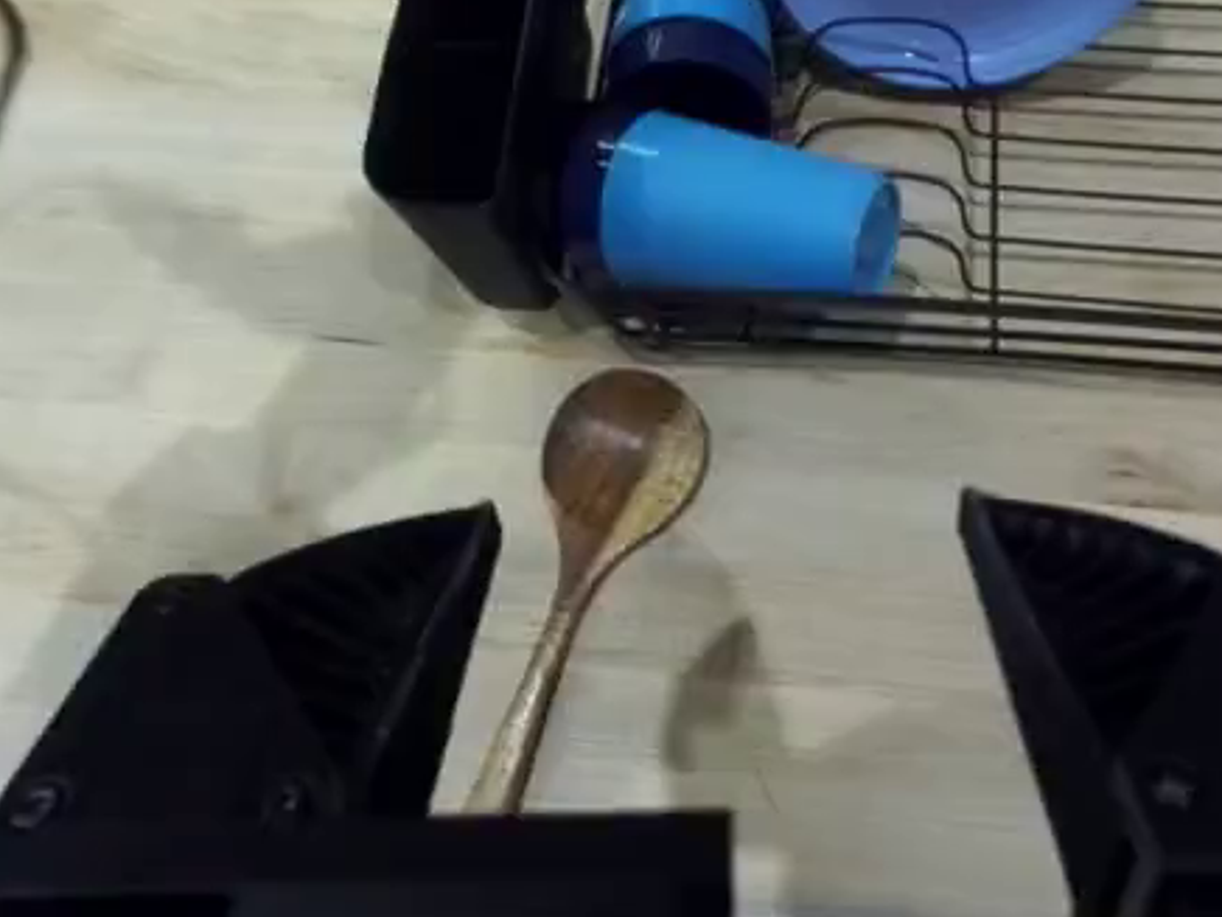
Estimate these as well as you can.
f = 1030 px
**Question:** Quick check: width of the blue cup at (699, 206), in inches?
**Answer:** Approx. 2.4 in

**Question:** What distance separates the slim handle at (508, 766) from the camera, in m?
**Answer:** Approx. 0.415 m

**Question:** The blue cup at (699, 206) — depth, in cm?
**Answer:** Approx. 38.8 cm

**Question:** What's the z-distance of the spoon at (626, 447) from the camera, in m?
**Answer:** Approx. 0.445 m

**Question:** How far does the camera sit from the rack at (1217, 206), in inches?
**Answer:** Approx. 18.9 in

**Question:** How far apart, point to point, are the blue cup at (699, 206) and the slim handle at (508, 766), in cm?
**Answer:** Approx. 23.6 cm

